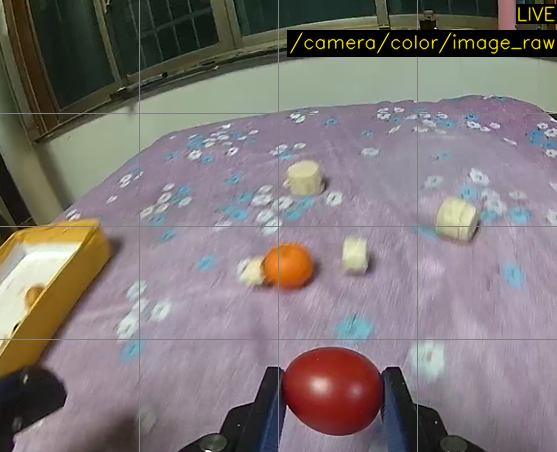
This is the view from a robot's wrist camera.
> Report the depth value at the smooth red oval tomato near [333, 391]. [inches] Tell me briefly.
3 in or so.
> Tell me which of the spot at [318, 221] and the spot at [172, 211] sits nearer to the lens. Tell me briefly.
Should be the spot at [318, 221].
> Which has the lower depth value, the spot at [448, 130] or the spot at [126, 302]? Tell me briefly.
I'd say the spot at [126, 302].
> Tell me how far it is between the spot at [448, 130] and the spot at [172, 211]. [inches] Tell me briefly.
Around 15 in.
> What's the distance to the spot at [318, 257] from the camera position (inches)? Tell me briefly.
The depth is 11 in.
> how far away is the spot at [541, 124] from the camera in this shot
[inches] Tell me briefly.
16 in, roughly.
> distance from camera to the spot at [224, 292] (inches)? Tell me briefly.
It's 11 in away.
